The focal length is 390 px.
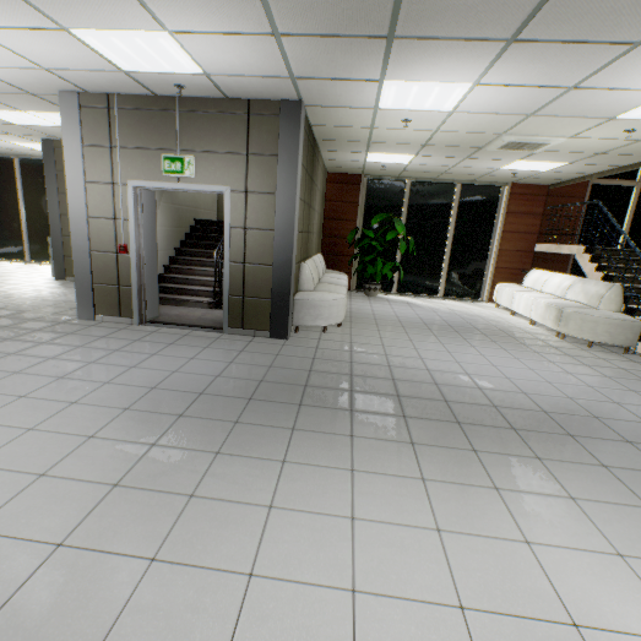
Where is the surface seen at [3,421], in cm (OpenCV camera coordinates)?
(-255, 81, 299)

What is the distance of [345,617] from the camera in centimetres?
168

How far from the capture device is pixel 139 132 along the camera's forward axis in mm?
5581

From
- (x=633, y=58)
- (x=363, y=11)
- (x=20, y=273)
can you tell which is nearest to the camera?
(x=363, y=11)

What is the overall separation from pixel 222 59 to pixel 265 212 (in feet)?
6.29

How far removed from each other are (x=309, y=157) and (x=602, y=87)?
13.3ft

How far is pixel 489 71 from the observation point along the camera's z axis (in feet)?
13.6

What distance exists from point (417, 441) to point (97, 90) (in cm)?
606

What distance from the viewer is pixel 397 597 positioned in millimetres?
1803

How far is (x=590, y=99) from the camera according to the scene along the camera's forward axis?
15.6ft

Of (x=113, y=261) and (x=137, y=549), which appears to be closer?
(x=137, y=549)

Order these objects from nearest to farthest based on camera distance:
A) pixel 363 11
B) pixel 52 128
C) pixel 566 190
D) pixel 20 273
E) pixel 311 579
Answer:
pixel 311 579 < pixel 363 11 < pixel 52 128 < pixel 20 273 < pixel 566 190

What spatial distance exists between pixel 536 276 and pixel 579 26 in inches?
311

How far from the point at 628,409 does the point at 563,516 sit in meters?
2.63

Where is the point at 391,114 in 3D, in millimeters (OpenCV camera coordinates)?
(978, -2869, 5721)

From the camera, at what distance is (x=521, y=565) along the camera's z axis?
6.80ft

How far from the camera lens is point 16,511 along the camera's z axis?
2076 mm

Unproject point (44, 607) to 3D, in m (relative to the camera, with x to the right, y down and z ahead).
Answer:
(-1.19, 1.23, 1.57)

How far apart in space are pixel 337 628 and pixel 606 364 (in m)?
6.25

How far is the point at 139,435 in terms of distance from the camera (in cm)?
297

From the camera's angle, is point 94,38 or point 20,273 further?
point 20,273

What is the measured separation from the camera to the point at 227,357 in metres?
4.99

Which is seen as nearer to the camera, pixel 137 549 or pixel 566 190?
pixel 137 549
